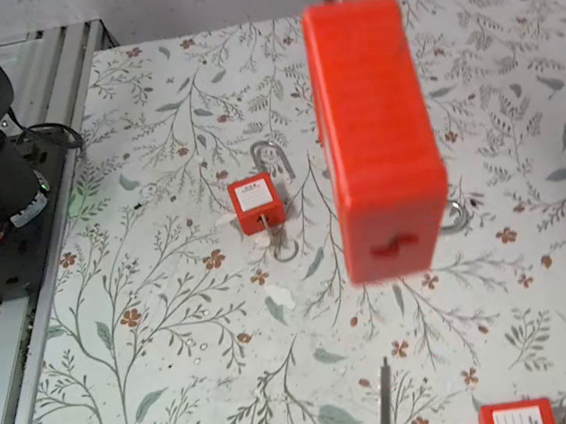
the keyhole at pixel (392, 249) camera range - 4.1 inches
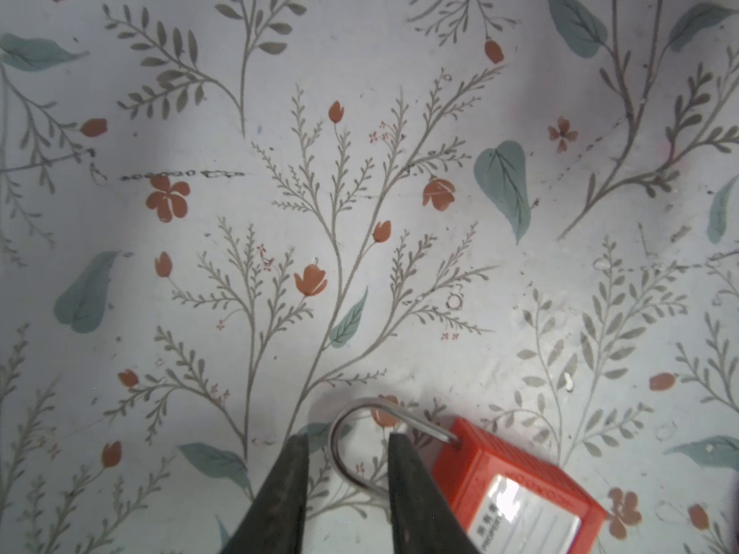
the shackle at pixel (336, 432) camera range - 4.5 inches
